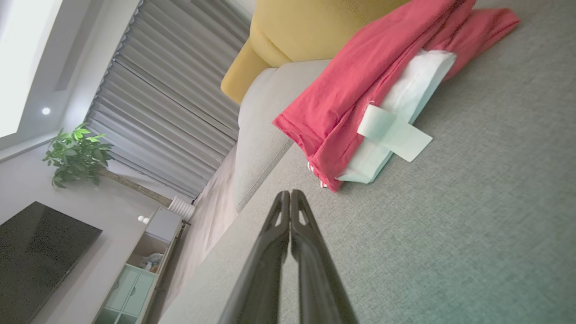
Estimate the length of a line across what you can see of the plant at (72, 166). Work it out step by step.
True span: about 78.3 cm
Opposite edges: (61, 187), (91, 132)
Span in the image = sqrt((91 - 61)^2 + (187 - 132)^2) = 63 px
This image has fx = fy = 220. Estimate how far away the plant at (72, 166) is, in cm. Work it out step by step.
Distance = focal length * true span / span in the image = 220 * 78.3 / 63 = 273.4 cm
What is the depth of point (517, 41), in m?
0.155
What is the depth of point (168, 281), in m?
2.401
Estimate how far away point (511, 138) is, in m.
0.128
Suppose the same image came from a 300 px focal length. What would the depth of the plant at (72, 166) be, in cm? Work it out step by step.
Distance = focal length * true span / span in the image = 300 * 78.3 / 63 = 372.9 cm
